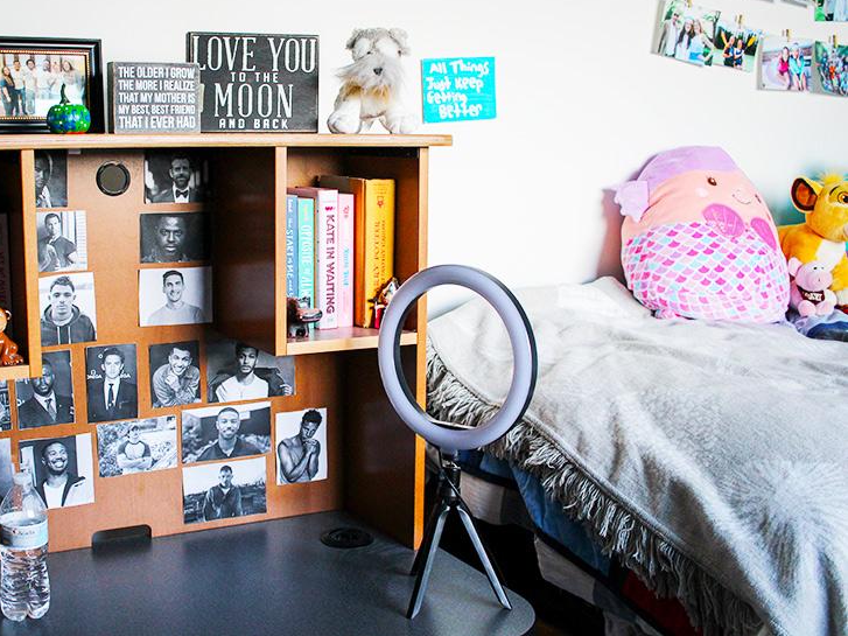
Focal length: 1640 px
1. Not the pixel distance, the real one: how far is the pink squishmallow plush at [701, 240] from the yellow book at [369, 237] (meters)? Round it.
I get 0.9 metres.
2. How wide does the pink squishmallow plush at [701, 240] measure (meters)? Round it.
Maybe 0.4 metres.
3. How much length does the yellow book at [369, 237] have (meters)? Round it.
Somewhere around 0.2 metres.
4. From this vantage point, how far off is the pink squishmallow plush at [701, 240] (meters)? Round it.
The depth is 3.1 metres.
